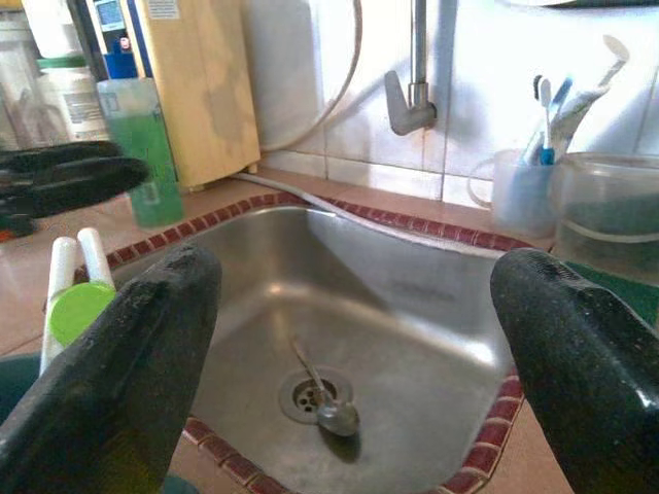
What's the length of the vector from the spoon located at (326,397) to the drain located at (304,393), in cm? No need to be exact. 3 cm.
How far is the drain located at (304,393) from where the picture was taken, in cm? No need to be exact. 47 cm.
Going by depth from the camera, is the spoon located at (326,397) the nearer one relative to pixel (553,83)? No.
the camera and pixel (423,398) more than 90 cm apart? No.
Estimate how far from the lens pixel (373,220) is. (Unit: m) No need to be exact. 0.51 m.
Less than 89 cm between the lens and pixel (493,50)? Yes.
